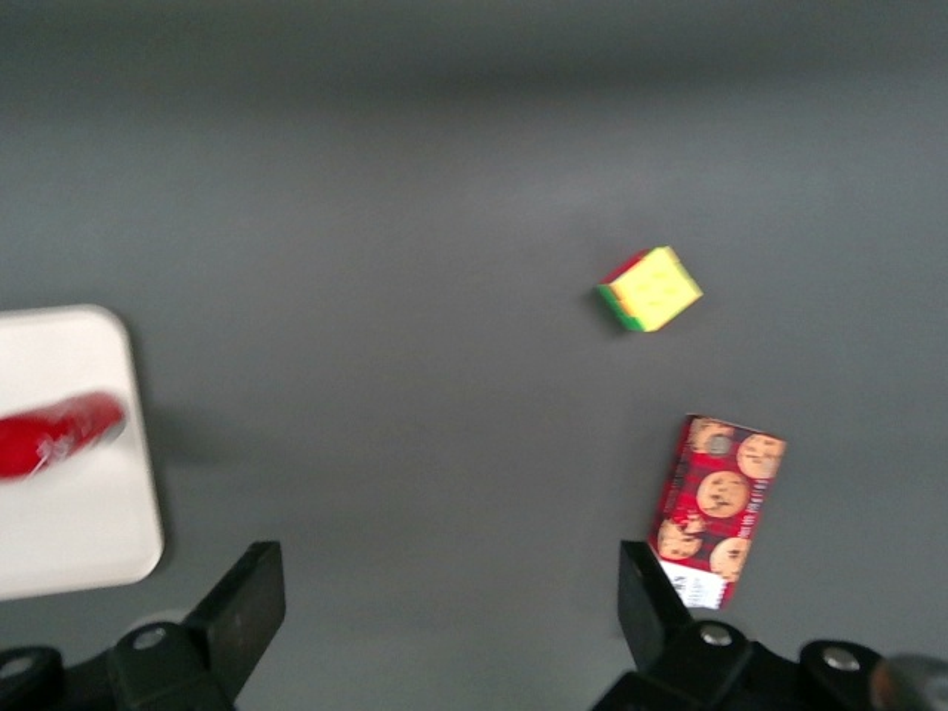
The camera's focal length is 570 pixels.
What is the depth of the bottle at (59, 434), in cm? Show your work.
Physical size ≈ 4.6 cm
Edge pixels: (51, 405), (66, 457)
Size in the image = sqrt((66 - 51)^2 + (457 - 405)^2) = 54 px
Depth = focal length * physical size / size in the image = 570 * 4.6 / 54 = 48.6 cm
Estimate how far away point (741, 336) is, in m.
0.58
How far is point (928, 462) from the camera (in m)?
0.61
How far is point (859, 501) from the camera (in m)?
0.61
